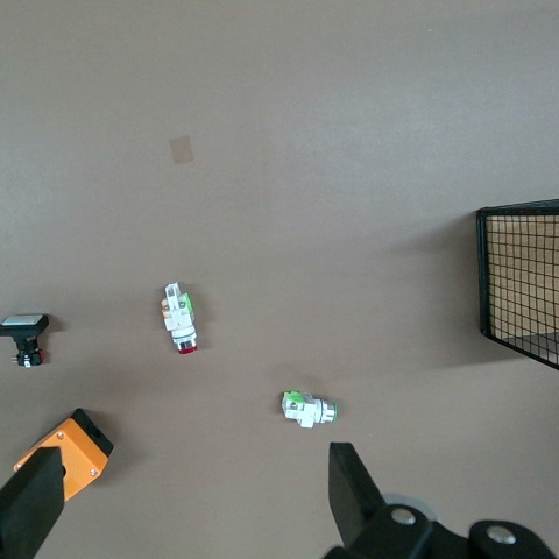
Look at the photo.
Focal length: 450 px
Operator: how far r the fingers from the red button seen at x=178, y=318
A) 8 inches
B) 14 inches
Robot: B) 14 inches
